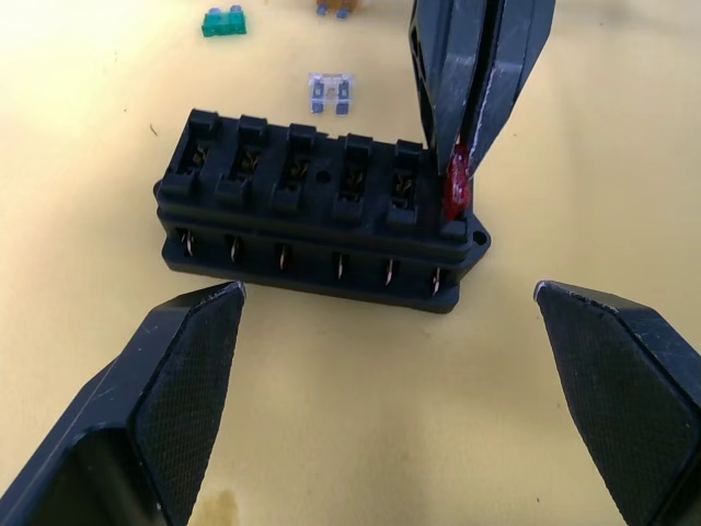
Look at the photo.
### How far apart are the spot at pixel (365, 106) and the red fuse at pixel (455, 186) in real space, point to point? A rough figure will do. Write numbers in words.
Eight centimetres

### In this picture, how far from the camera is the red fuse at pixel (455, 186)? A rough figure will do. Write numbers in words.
Twelve centimetres

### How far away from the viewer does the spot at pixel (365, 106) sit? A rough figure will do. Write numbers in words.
Eighteen centimetres

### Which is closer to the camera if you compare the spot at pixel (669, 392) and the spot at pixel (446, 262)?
The spot at pixel (669, 392)

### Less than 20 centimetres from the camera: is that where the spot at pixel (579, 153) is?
Yes

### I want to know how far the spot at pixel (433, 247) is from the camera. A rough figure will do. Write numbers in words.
Twelve centimetres

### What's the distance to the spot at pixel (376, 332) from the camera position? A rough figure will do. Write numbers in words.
Thirteen centimetres

